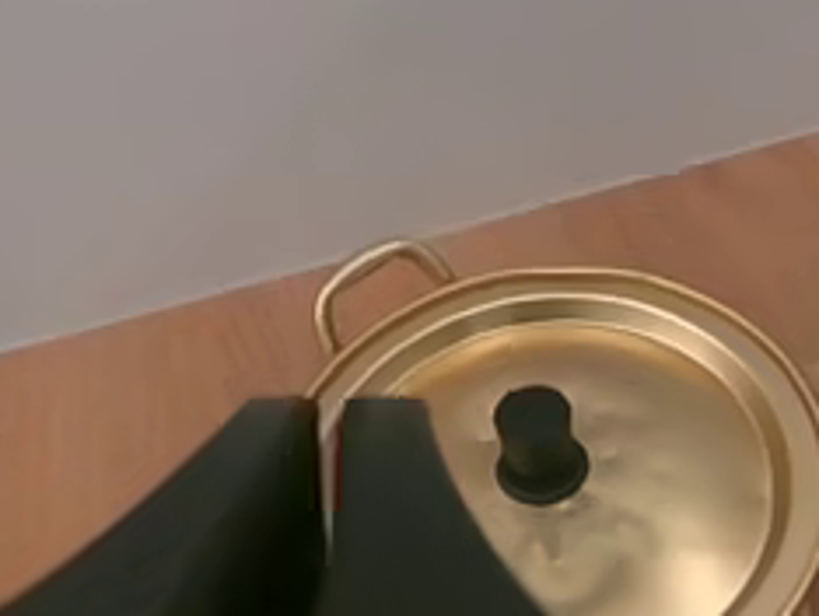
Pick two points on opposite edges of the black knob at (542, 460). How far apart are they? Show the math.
True size ~ 3.4 cm
Edge pixels: (542, 386), (542, 505)
Size in the image = 505 - 386 = 119 px
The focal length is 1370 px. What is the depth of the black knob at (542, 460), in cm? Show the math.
Depth = focal length * true size / size in the image = 1370 * 3.4 / 119 = 39.1 cm
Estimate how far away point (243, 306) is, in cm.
59.2
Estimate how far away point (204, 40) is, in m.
0.525
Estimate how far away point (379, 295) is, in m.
0.584
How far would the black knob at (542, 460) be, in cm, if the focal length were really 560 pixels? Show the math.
Depth = focal length * true size / size in the image = 560 * 3.4 / 119 = 16.0 cm
